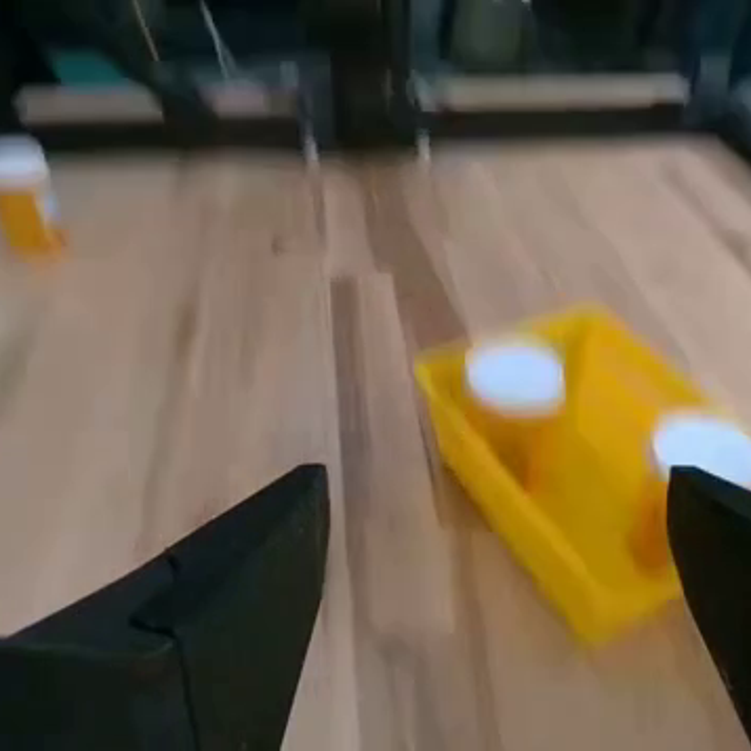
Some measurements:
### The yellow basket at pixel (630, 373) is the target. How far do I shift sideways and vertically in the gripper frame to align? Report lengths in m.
Right: 0.086 metres; down: 0.067 metres.

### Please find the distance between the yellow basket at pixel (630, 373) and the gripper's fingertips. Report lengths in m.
0.260 metres.

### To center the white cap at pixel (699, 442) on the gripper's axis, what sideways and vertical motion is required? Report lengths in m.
Right: 0.095 metres; down: 0.069 metres.

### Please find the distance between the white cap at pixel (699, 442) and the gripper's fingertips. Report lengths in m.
0.196 metres.

